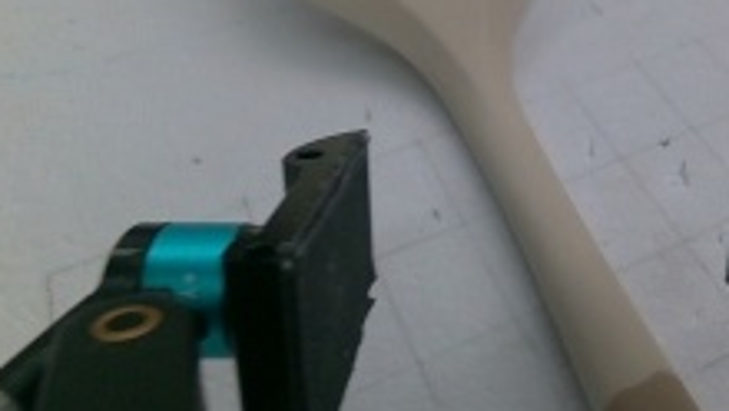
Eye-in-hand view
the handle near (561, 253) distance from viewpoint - 13.9 centimetres.
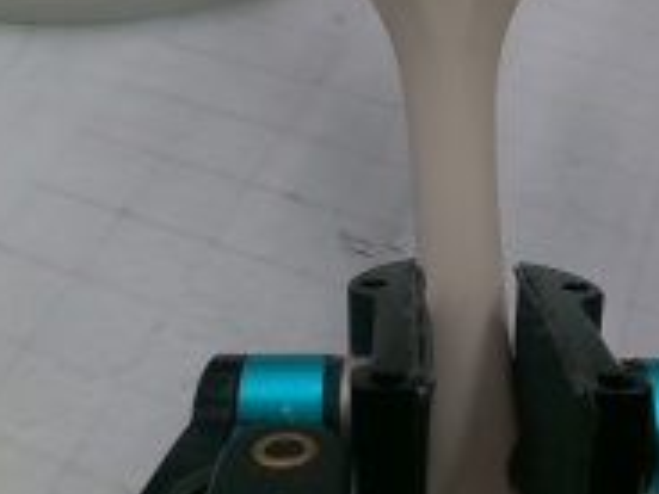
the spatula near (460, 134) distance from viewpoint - 11.7 centimetres.
